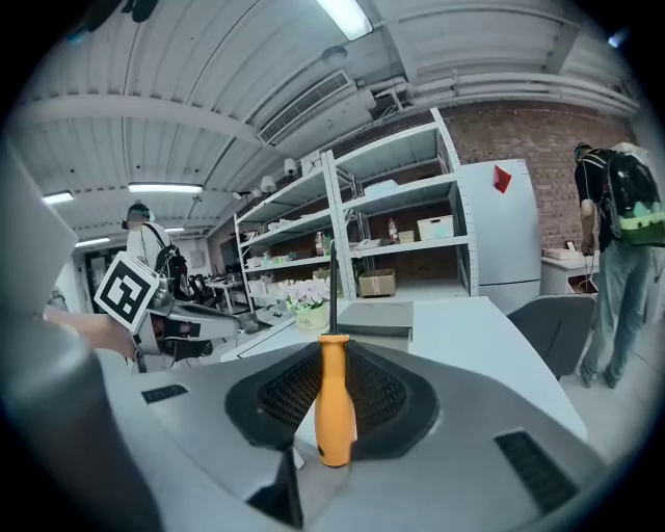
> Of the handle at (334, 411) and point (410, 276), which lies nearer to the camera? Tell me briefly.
The handle at (334, 411) is closer to the camera.
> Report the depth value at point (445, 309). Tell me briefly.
It's about 1.6 feet away.
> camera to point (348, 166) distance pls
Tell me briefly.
Estimated at 4.5 feet.
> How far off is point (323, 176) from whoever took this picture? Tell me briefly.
Looks like 4.8 feet.
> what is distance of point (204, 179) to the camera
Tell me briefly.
The depth is 7.3 feet.
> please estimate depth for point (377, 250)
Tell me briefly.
About 4.0 feet from the camera.
